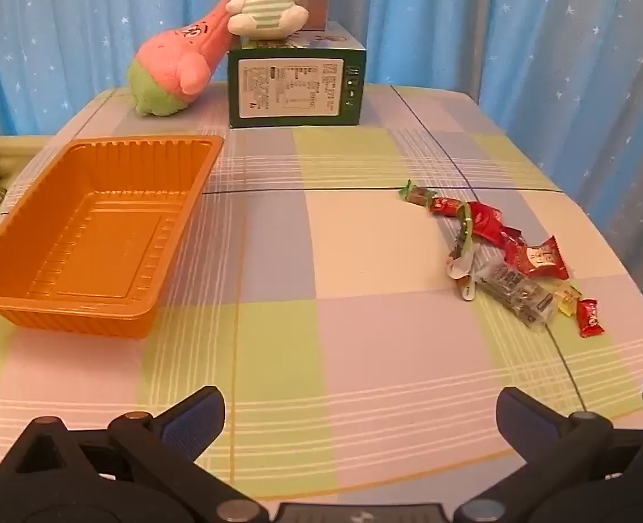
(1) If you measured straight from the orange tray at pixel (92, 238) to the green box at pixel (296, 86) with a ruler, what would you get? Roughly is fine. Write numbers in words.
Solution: thirty-six centimetres
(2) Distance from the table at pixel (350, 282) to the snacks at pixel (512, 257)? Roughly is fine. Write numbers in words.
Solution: eighteen centimetres
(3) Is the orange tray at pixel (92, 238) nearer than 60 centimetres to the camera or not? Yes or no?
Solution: yes
